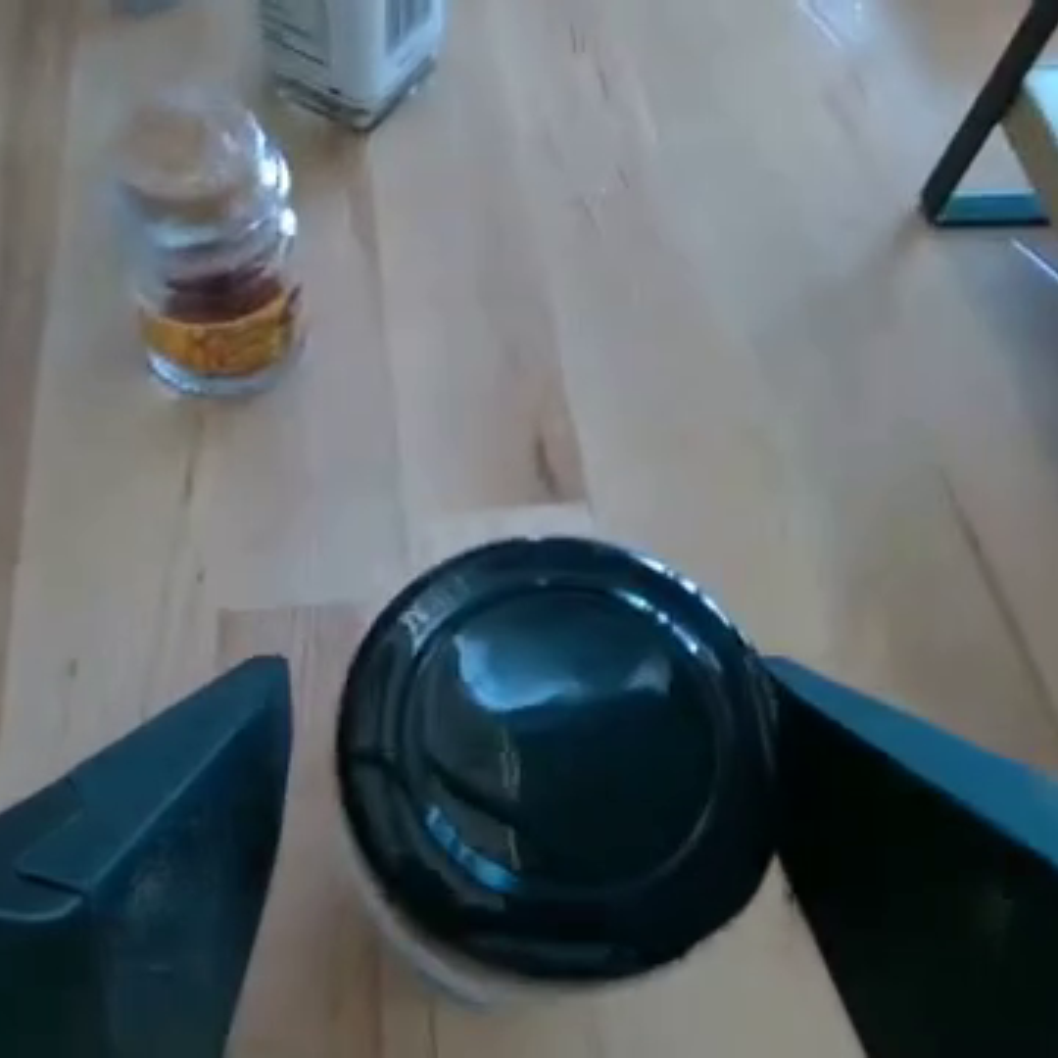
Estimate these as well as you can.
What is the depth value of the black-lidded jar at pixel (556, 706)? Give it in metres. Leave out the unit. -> 0.089
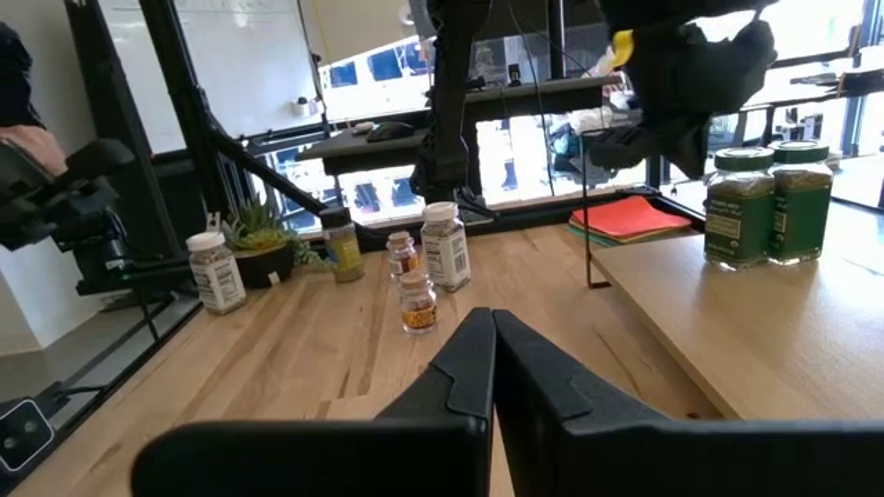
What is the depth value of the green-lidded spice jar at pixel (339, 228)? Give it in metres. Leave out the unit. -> 0.642
